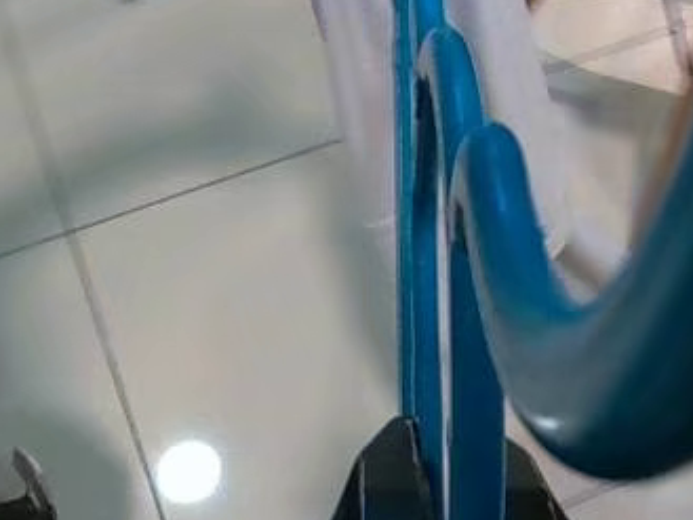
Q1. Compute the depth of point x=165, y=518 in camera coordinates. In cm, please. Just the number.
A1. 85.8

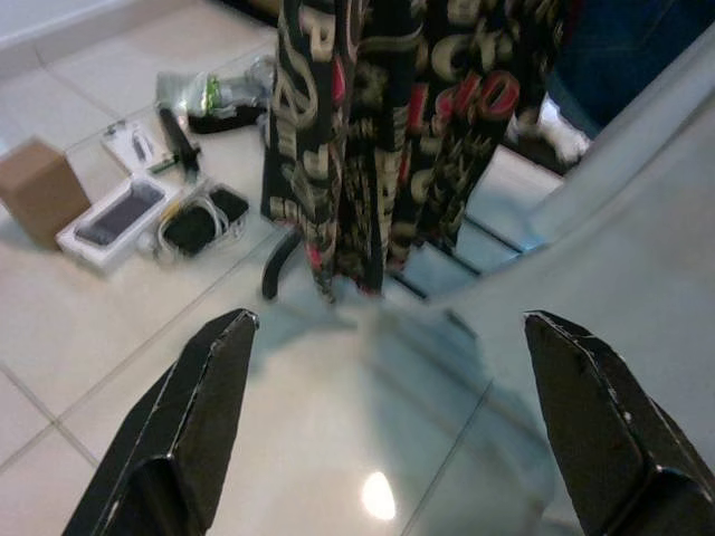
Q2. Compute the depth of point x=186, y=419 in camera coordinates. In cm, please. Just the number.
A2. 7.2

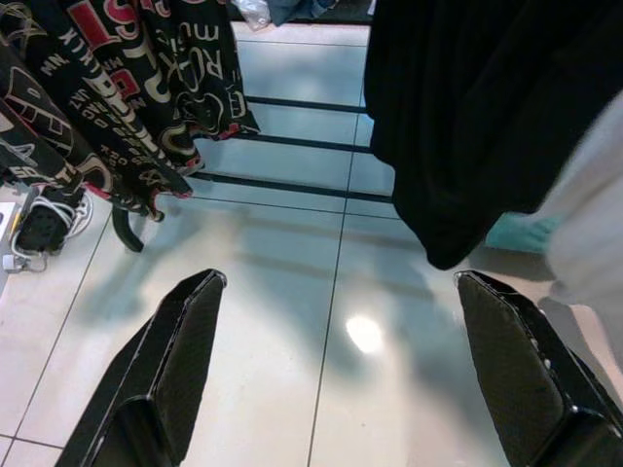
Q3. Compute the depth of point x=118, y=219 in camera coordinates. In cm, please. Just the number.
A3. 81.3

